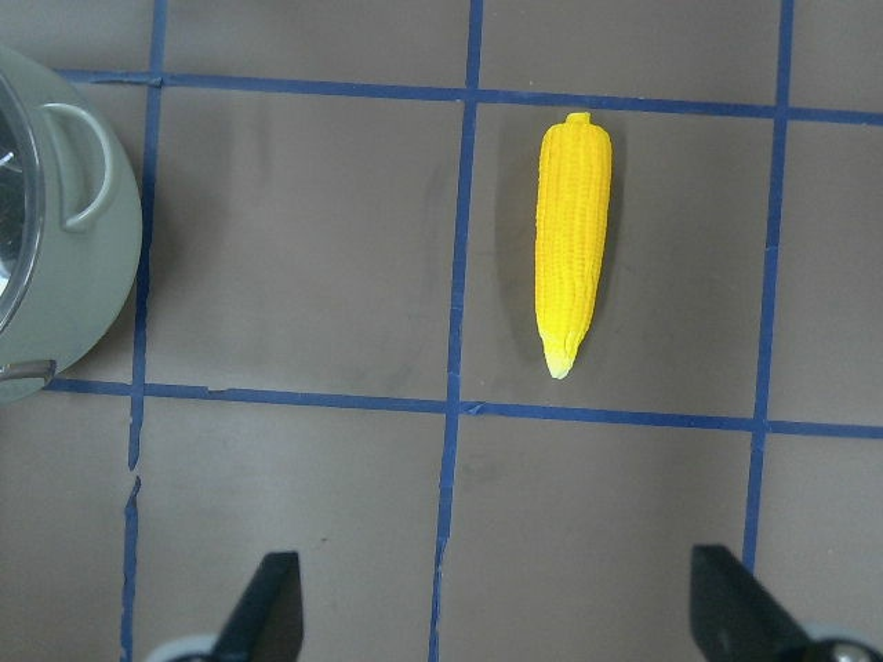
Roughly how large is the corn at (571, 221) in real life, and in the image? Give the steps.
Actual size ~ 19.0 cm
Edges: (562, 378), (578, 113)
Size in the image = sqrt((578 - 562)**2 + (378 - 113)**2) = 265 px
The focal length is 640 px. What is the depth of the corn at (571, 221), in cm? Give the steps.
Distance = focal length * actual size / size in the image = 640 * 19.0 / 265 = 45.9 cm
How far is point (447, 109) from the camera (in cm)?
48.7
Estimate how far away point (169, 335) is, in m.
0.50
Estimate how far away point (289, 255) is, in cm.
49.3
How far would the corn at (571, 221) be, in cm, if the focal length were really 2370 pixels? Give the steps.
Distance = focal length * actual size / size in the image = 2370 * 19.0 / 265 = 169.9 cm
